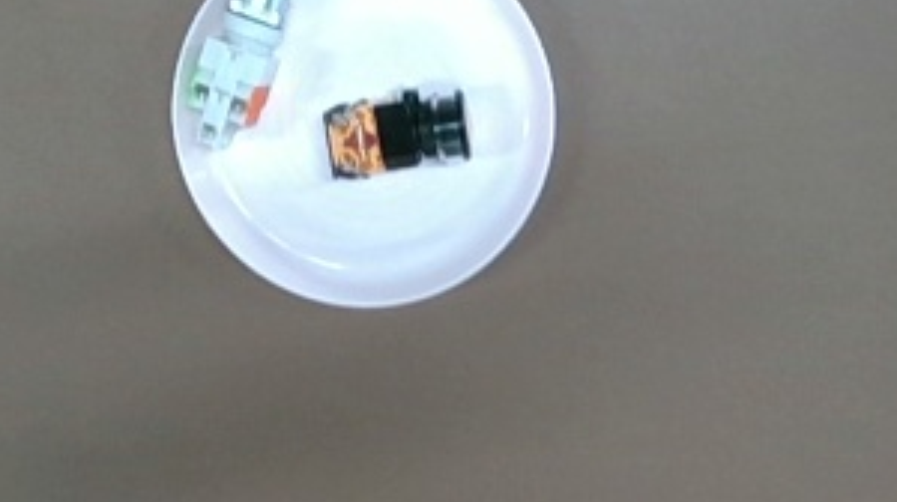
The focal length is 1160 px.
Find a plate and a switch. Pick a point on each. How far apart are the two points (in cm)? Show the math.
Plate: pixel (390, 234), depth: about 58.2 cm
Switch: pixel (396, 135), depth: about 54.5 cm
Gap across the image: about 4.4 cm
Depth gap = 58.2 - 54.5 = 3.7 cm
Total distance = sqrt(gap across the image^2 + depth gap^2) = sqrt(4.4^2 + 3.7^2) = 5.7 cm
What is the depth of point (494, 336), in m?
0.595
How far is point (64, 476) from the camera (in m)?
0.622
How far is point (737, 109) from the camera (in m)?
0.564
